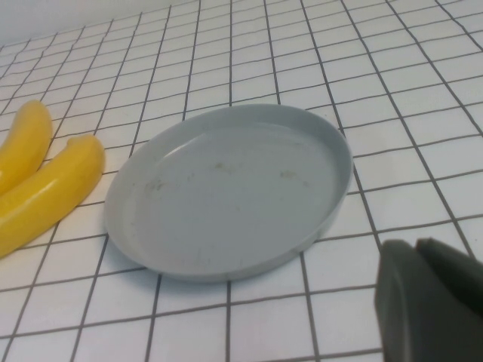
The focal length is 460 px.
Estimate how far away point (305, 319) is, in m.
0.264
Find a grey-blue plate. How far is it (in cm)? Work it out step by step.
Location: (227, 192)
Opposite edges: (104, 211), (351, 176)
Apparent size = √((351 − 104)² + (211 − 176)²) = 249 px
Physical size ≈ 18.4 cm
Depth = focal length × physical size ÷ apparent size = 460 × 18.4 ÷ 249 = 34.0 cm
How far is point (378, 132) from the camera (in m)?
0.375
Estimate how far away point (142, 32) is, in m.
0.666
